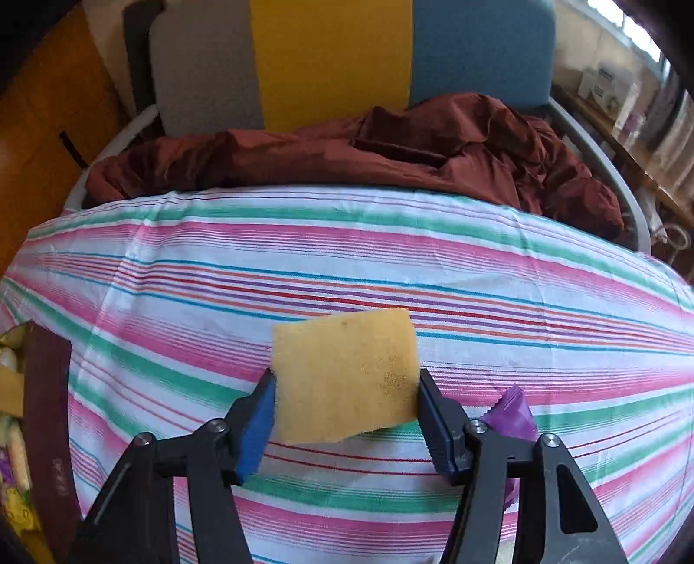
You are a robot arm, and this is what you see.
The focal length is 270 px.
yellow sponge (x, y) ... (x=347, y=378)
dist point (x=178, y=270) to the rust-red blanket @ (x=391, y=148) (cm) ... 24.3
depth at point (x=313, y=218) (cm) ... 18.5
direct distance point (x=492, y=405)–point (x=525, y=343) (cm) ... 4.7
